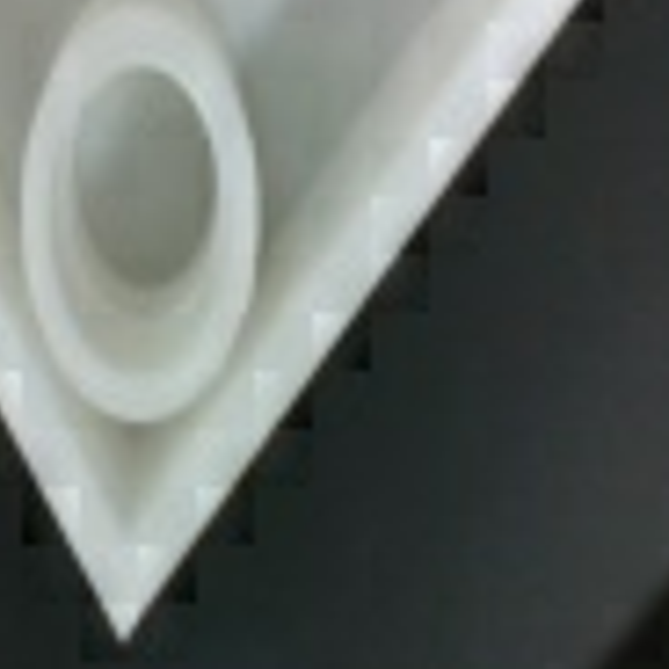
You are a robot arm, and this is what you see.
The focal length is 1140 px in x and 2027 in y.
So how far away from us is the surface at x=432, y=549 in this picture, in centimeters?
approximately 20 cm
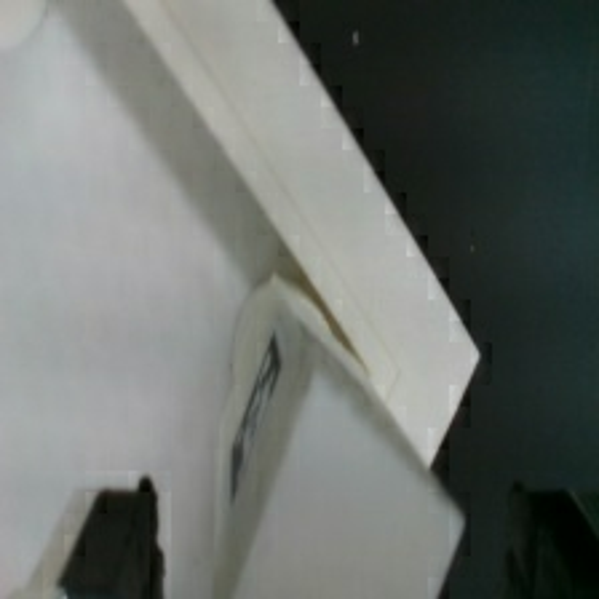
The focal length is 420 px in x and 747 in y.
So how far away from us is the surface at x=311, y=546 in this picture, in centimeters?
approximately 7 cm
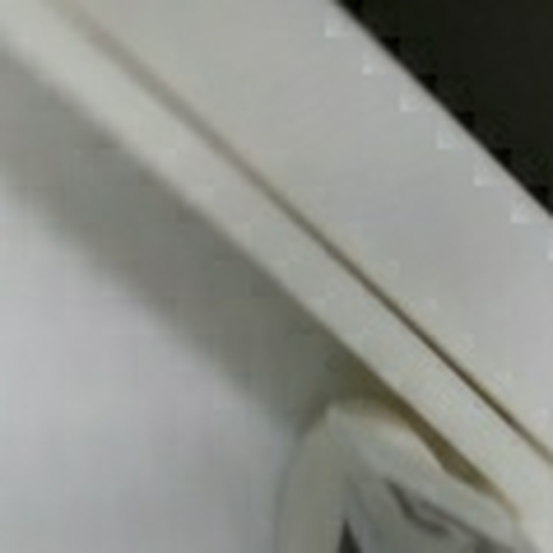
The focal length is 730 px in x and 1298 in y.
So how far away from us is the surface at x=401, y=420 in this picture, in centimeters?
approximately 13 cm
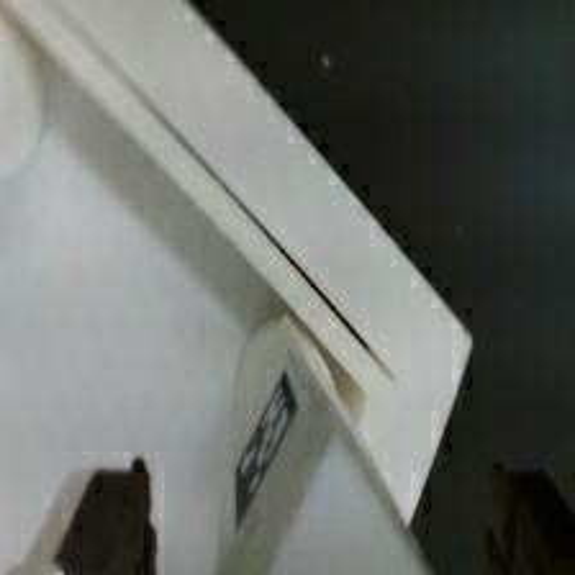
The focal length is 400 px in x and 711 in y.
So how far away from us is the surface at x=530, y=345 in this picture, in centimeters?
approximately 17 cm
